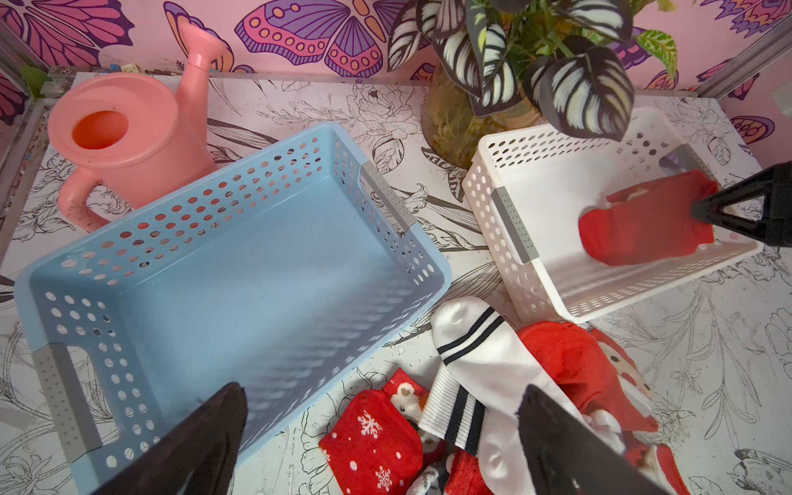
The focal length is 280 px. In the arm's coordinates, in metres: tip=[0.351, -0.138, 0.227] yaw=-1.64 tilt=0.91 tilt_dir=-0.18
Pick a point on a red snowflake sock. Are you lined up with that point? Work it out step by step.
Red snowflake sock: at (372, 451)
Going straight down, the gripper lands at: (353, 385)
Error right in the picture ≈ 0.018 m
Error up in the picture ≈ -0.050 m
Picture right, in the arm's axes = (cos(yaw), sin(yaw)) = (cos(-1.64), sin(-1.64)) = (-0.069, -0.998)
Picture up, in the arm's axes = (-sin(yaw), cos(yaw)) = (0.998, -0.069)
Move = error right · picture right + error up · picture up = 0.018 · (-0.069, -0.998) + (-0.050) · (0.998, -0.069) = (-0.051, -0.015) m
Target = tip + move = (0.351, -0.138) + (-0.051, -0.015) = (0.300, -0.153) m
Distance to move = √((-0.051)² + (-0.015)²) = 0.053 m
Lined up (within 0.02 m)? 0.053 ≥ 0.02, so no
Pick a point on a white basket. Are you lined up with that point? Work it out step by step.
White basket: at (540, 176)
Going straight down, the gripper lands at: (353, 385)
Error right in the picture ≈ 0.271 m
Error up in the picture ≈ 0.265 m
Picture right, in the arm's axes = (cos(yaw), sin(yaw)) = (cos(-1.64), sin(-1.64)) = (-0.069, -0.998)
Picture up, in the arm's axes = (-sin(yaw), cos(yaw)) = (0.998, -0.069)
Move = error right · picture right + error up · picture up = 0.271 · (-0.069, -0.998) + 0.265 · (0.998, -0.069) = (0.246, -0.289) m
Target = tip + move = (0.351, -0.138) + (0.246, -0.289) = (0.597, -0.427) m
Distance to move = √(0.246² + (-0.289)²) = 0.380 m
Lined up (within 0.02 m)? 0.380 ≥ 0.02, so no
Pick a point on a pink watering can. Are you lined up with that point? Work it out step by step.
Pink watering can: at (128, 131)
Going straight down, the gripper lands at: (353, 385)
Error right in the picture ≈ -0.200 m
Error up in the picture ≈ 0.183 m
Picture right, in the arm's axes = (cos(yaw), sin(yaw)) = (cos(-1.64), sin(-1.64)) = (-0.069, -0.998)
Picture up, in the arm's axes = (-sin(yaw), cos(yaw)) = (0.998, -0.069)
Move = error right · picture right + error up · picture up = -0.200 · (-0.069, -0.998) + 0.183 · (0.998, -0.069) = (0.196, 0.187) m
Target = tip + move = (0.351, -0.138) + (0.196, 0.187) = (0.547, 0.049) m
Distance to move = √(0.196² + 0.187²) = 0.271 m
Lined up (within 0.02 m)? 0.271 ≥ 0.02, so no
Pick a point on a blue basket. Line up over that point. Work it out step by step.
Blue basket: at (254, 281)
Going straight down, the gripper lands at: (353, 385)
Error right in the picture ≈ -0.115 m
Error up in the picture ≈ 0.100 m
Picture right, in the arm's axes = (cos(yaw), sin(yaw)) = (cos(-1.64), sin(-1.64)) = (-0.069, -0.998)
Picture up, in the arm's axes = (-sin(yaw), cos(yaw)) = (0.998, -0.069)
Move = error right · picture right + error up · picture up = -0.115 · (-0.069, -0.998) + 0.100 · (0.998, -0.069) = (0.108, 0.108) m
Target = tip + move = (0.351, -0.138) + (0.108, 0.108) = (0.459, -0.030) m
Distance to move = √(0.108² + 0.108²) = 0.153 m
Lined up before the move (within 0.02 m)? 0.153 ≥ 0.02, so no
